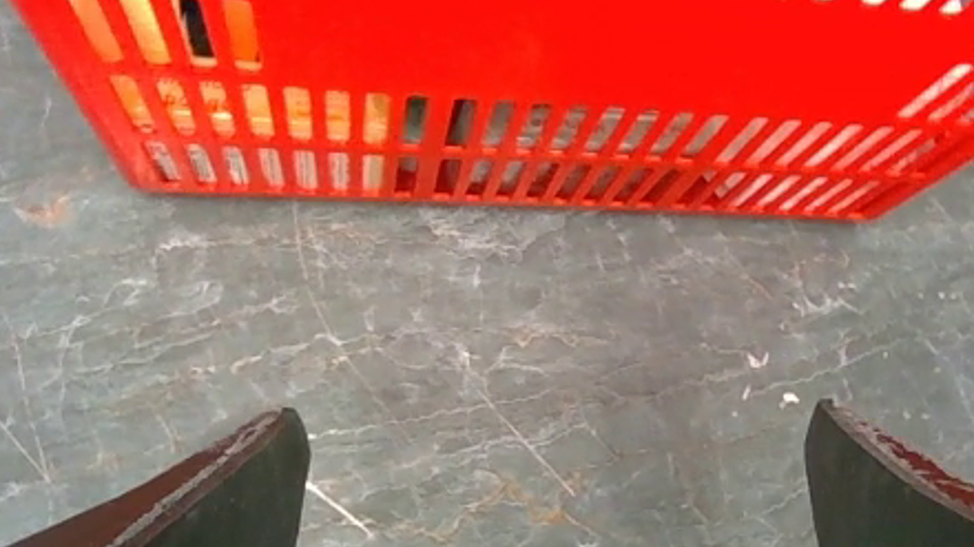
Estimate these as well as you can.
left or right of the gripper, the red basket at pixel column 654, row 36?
right
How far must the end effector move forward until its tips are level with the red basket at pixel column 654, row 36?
around 20.4 centimeters
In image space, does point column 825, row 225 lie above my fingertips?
yes
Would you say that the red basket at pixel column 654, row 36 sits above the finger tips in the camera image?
yes
